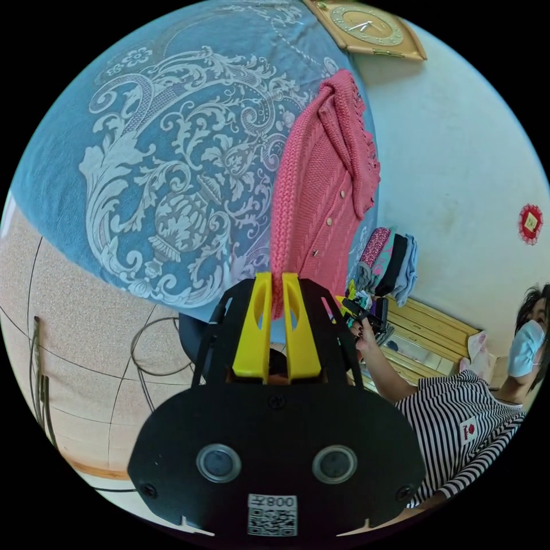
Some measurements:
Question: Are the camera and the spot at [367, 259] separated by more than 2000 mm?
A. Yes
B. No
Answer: B. No

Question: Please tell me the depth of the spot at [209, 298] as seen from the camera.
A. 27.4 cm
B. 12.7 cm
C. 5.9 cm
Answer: A. 27.4 cm

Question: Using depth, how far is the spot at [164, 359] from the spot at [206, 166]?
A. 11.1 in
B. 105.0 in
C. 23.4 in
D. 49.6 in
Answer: D. 49.6 in

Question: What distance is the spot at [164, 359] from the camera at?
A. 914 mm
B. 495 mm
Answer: A. 914 mm

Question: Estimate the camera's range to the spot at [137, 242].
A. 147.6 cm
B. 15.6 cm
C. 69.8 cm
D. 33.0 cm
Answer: B. 15.6 cm

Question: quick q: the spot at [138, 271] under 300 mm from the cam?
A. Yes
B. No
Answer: A. Yes

